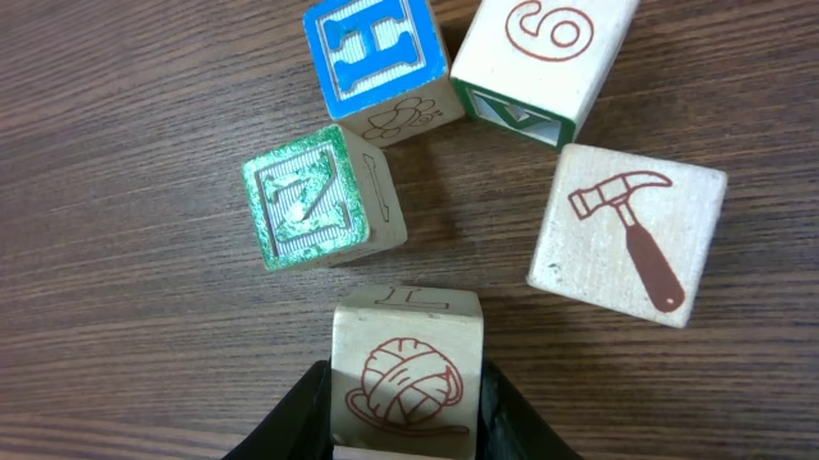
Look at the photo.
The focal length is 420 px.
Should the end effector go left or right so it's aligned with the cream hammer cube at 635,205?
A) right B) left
A)
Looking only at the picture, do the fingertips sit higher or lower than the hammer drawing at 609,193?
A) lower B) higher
A)
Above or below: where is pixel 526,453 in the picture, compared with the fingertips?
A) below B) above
A)
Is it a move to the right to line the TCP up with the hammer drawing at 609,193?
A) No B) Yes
B)
